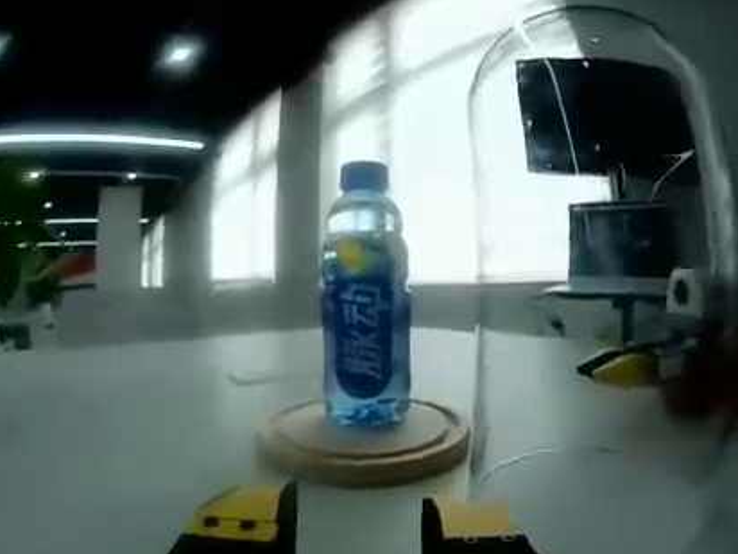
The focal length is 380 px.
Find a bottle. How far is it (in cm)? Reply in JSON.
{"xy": [362, 250], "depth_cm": 27.7}
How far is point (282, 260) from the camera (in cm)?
273.2
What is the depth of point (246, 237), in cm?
310.9
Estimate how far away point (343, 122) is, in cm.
214.2
